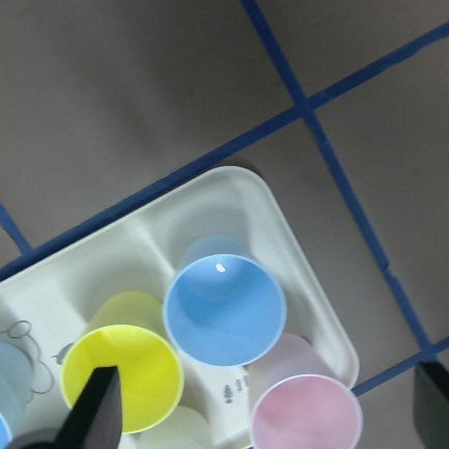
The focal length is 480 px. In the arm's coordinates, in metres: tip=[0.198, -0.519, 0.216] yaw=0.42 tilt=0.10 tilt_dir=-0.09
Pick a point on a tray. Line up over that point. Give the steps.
Tray: at (38, 309)
Going straight down, the gripper lands at: (225, 248)
Error right in the image ≈ -0.141 m
Error up in the image ≈ -0.056 m
Image right, in the arm's axes = (cos(yaw), sin(yaw)) = (cos(0.42), sin(0.42)) = (0.913, 0.408)
Image up, in the arm's axes = (-sin(yaw), cos(yaw)) = (-0.408, 0.913)
Move = error right × image right + error up × image up = -0.141 × (0.913, 0.408) + (-0.056) × (-0.408, 0.913) = (-0.106, -0.109) m
Target = tip + move = (0.198, -0.519) + (-0.106, -0.109) = (0.092, -0.628) m
Distance to move = √((-0.106)² + (-0.109)²) = 0.152 m
Lined up before moving (within 0.02 m)? 0.152 ≥ 0.02, so no
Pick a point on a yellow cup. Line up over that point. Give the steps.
Yellow cup: at (123, 335)
Going straight down, the gripper lands at: (225, 248)
Error right in the image ≈ -0.077 m
Error up in the image ≈ -0.079 m
Image right, in the arm's axes = (cos(yaw), sin(yaw)) = (cos(0.42), sin(0.42)) = (0.913, 0.408)
Image up, in the arm's axes = (-sin(yaw), cos(yaw)) = (-0.408, 0.913)
Move = error right × image right + error up × image up = -0.077 × (0.913, 0.408) + (-0.079) × (-0.408, 0.913) = (-0.038, -0.104) m
Target = tip + move = (0.198, -0.519) + (-0.038, -0.104) = (0.160, -0.623) m
Distance to move = √((-0.038)² + (-0.104)²) = 0.111 m
Lined up before moving (within 0.02 m)? 0.111 ≥ 0.02, so no
